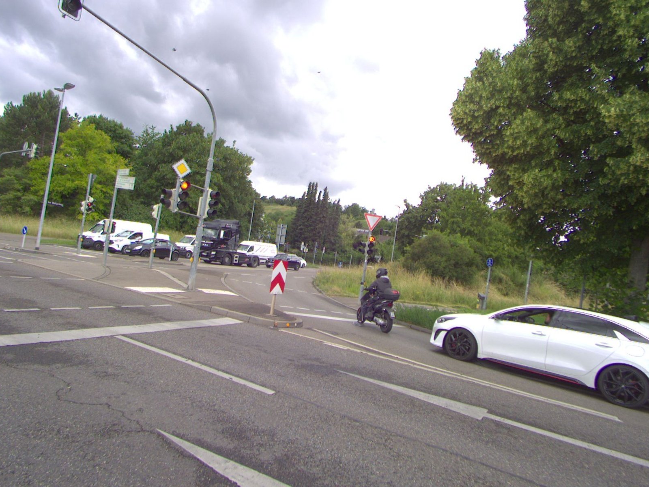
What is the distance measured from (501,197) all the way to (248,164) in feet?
167

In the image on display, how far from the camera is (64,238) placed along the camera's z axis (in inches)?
1421

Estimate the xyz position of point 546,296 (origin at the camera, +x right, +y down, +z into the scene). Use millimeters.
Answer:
(15365, 3595, 28591)

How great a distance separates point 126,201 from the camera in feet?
165

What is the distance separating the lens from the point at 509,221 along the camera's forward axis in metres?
12.7

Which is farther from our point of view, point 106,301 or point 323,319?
point 323,319

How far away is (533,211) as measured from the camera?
11773 millimetres

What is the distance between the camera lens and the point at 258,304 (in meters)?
10.8

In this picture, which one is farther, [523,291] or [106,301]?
[523,291]

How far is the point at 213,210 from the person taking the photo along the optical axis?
12216mm

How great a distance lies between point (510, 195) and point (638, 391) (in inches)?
298

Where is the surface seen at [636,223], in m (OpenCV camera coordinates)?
(7.05, -0.42, 9.48)

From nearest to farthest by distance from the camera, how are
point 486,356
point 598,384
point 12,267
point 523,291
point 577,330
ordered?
point 598,384, point 577,330, point 486,356, point 12,267, point 523,291

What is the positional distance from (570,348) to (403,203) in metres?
39.1

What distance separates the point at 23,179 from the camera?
42914mm

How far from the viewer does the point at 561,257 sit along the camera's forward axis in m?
12.2

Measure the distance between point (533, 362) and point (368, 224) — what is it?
36.8 ft

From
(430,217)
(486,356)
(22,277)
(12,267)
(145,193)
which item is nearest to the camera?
(486,356)

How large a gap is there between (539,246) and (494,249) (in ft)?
70.7

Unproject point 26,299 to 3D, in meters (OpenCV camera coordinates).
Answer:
(-5.73, 1.03, 7.36)

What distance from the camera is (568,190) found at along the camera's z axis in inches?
406

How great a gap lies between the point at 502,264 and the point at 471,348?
90.9 ft

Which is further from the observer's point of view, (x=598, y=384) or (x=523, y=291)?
(x=523, y=291)
